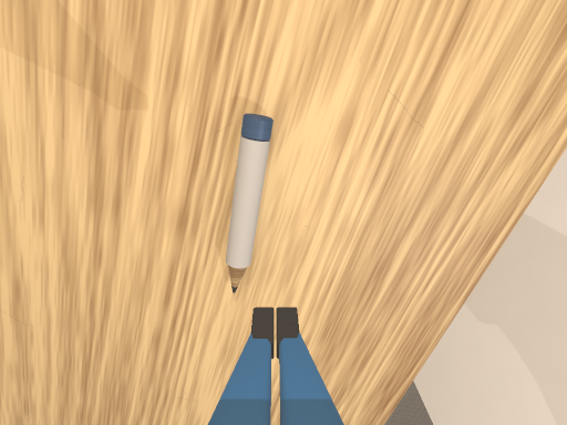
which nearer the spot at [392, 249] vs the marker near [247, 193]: the marker near [247, 193]
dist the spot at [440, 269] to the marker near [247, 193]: 15.5 centimetres
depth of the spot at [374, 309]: 24.5 centimetres
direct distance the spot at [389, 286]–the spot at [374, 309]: 2.4 centimetres
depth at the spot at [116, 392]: 27.5 centimetres
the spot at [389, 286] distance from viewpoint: 23.6 centimetres
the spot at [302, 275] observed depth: 23.0 centimetres
